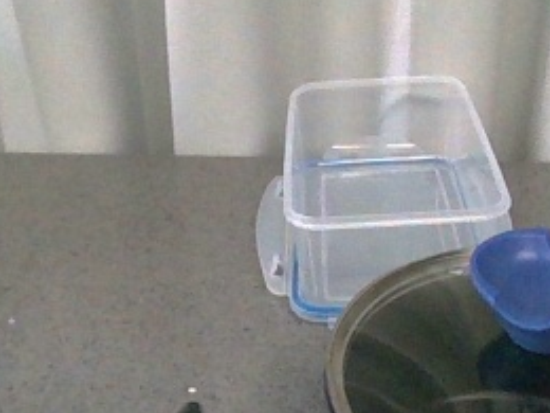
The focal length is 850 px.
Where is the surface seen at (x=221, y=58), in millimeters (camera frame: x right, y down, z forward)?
(-42, -116, 671)

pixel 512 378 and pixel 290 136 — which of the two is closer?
pixel 512 378

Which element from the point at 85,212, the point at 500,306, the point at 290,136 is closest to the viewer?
the point at 500,306

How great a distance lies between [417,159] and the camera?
67.9cm

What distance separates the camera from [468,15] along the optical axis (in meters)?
0.635

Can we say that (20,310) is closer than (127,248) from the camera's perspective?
Yes

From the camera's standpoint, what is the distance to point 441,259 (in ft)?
1.325

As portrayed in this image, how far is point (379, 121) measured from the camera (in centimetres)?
68.3

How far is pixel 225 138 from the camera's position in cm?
71.1

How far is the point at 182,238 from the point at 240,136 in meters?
0.136

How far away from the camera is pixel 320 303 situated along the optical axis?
51.2cm

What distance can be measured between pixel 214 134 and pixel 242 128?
0.080 feet

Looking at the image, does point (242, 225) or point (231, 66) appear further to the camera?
point (231, 66)

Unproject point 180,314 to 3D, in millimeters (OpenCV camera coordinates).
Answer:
(-58, 68, 529)

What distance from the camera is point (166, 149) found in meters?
0.743

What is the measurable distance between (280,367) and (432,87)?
289 millimetres

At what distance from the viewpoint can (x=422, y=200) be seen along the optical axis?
0.629m

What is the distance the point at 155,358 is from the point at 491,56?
0.353 metres

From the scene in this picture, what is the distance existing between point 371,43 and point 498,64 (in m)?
0.102

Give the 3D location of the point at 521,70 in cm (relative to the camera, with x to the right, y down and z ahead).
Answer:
(19.8, -10.9, 67.3)

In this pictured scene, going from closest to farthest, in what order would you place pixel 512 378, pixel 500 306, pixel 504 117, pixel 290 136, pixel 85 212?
pixel 500 306, pixel 512 378, pixel 290 136, pixel 85 212, pixel 504 117

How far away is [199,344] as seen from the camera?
0.503 m

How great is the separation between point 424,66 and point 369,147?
0.078 meters
